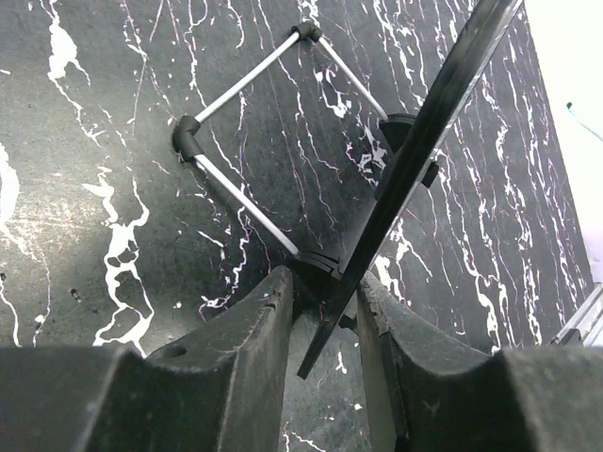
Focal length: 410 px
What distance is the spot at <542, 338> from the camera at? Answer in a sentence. The spot at <542, 338> sits about 19.6 inches away.
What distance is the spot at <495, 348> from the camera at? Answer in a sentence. The spot at <495, 348> sits about 16.5 inches away.
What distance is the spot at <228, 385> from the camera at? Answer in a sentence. The spot at <228, 385> sits about 2.3 inches away.
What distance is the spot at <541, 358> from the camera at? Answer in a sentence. The spot at <541, 358> sits about 1.3 inches away.
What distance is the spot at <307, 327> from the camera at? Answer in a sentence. The spot at <307, 327> sits about 10.6 inches away.
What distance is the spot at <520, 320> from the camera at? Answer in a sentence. The spot at <520, 320> sits about 18.4 inches away.
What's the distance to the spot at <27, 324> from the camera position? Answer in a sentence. I'd estimate 7.1 inches.
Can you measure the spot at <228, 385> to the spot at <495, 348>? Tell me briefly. About 17.2 inches, straight-line.
